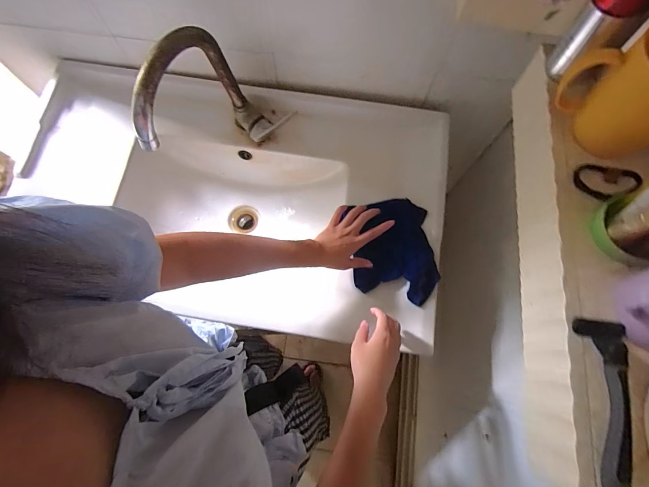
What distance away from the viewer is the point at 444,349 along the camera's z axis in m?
1.032

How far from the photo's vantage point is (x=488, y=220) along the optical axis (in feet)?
3.073

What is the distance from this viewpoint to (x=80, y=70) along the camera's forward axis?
686 mm

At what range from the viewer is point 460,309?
101.7cm

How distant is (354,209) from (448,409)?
0.732 meters

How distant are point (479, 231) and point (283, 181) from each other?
22.88 inches

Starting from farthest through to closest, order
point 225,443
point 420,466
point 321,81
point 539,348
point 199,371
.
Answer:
point 420,466 > point 321,81 > point 539,348 > point 199,371 > point 225,443

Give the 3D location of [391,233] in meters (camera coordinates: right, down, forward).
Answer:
(0.124, -0.018, 0.632)

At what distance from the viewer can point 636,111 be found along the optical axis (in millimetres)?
301

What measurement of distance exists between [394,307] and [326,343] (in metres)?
0.747

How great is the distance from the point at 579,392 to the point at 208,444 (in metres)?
0.307

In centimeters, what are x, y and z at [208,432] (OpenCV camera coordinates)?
(-8.2, 13.3, 23.4)

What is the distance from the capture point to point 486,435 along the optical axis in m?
0.617

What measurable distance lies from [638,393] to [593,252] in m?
0.128

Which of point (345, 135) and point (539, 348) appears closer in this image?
point (539, 348)

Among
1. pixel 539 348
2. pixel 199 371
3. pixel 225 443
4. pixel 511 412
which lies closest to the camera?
pixel 225 443

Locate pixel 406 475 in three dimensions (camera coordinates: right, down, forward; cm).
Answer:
(24.9, 70.7, 101.7)

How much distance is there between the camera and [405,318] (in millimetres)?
578

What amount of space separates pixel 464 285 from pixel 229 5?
901mm

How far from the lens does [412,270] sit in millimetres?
601

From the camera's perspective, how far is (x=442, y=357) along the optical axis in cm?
102.8

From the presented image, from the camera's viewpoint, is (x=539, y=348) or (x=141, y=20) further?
(x=141, y=20)

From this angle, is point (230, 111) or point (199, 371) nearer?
point (199, 371)
